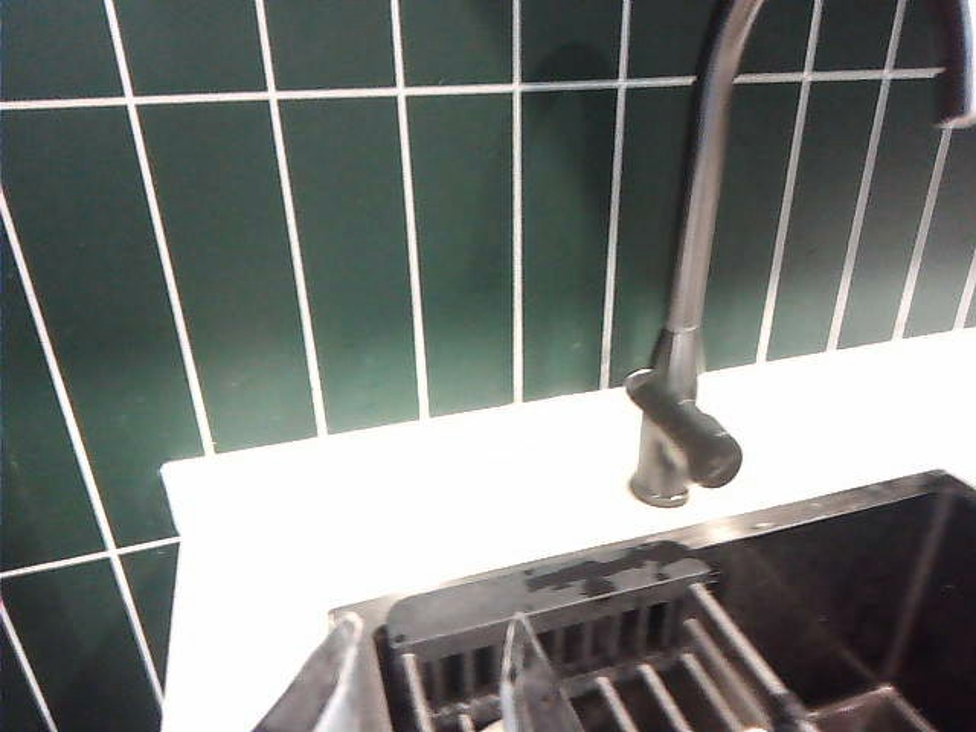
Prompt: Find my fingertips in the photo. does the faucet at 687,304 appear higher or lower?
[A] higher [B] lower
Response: [A] higher

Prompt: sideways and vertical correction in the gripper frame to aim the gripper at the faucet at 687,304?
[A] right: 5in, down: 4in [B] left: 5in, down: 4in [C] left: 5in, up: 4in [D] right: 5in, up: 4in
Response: [A] right: 5in, down: 4in

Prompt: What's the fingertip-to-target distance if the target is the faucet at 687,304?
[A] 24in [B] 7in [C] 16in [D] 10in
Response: [C] 16in

